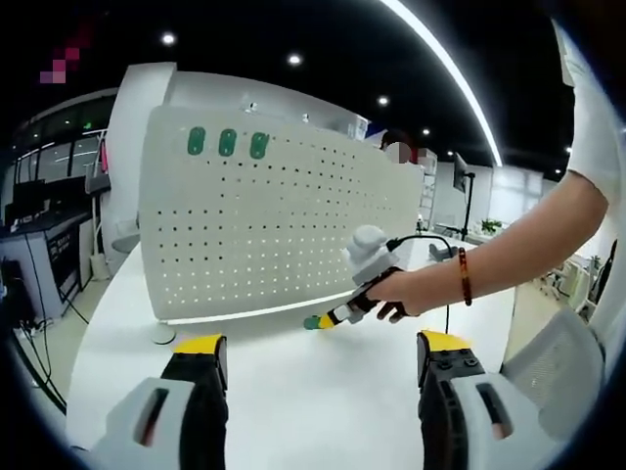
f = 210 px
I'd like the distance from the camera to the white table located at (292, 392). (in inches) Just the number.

8.6

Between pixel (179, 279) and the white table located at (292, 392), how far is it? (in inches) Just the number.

9.8

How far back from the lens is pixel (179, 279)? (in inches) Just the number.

11.2

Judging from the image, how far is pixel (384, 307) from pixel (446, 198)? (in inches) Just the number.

219.1

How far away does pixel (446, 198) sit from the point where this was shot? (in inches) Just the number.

183.1

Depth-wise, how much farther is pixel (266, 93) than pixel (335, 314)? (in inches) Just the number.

80.1

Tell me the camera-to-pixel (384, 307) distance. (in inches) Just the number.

12.7

